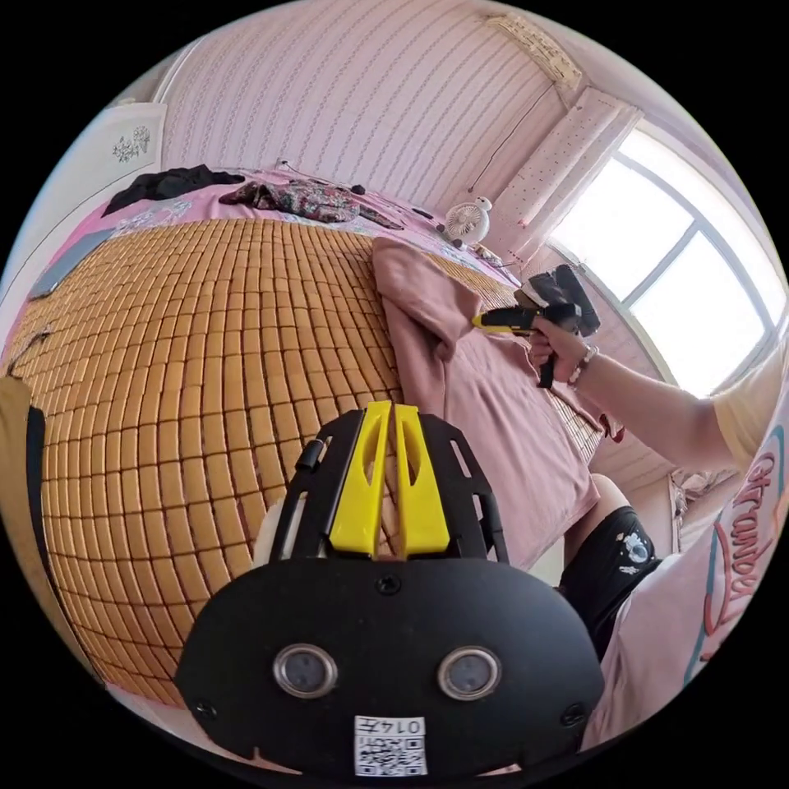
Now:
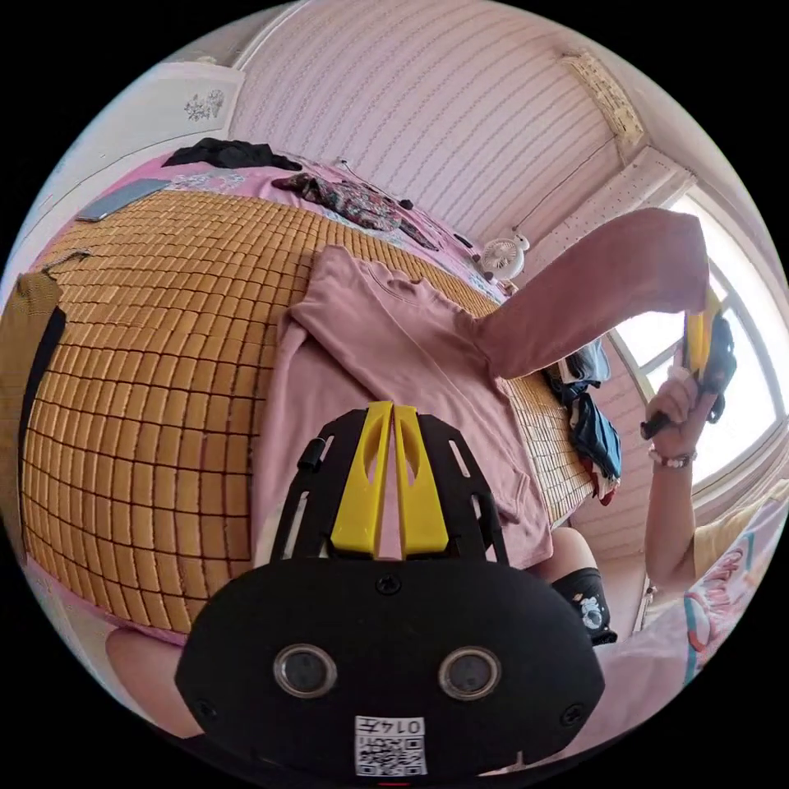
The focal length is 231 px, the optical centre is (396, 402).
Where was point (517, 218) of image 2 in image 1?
[471, 179]
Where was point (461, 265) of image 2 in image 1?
[428, 238]
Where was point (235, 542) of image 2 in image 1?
hidden
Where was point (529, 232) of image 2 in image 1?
[485, 190]
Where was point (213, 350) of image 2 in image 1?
[213, 400]
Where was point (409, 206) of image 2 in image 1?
[362, 191]
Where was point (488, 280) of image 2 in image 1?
[458, 248]
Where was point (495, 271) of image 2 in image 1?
[462, 237]
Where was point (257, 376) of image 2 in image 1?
[272, 415]
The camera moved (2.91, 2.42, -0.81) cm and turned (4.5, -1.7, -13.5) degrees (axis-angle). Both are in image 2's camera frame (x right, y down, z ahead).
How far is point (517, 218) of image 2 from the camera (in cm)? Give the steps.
In image 1: (471, 179)
Lens distortion: too large to triangulate
Depth by eye ~ 131.0 cm
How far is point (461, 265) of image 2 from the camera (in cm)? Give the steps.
In image 1: (428, 238)
Lens distortion: too large to triangulate
Depth by eye ~ 84.6 cm
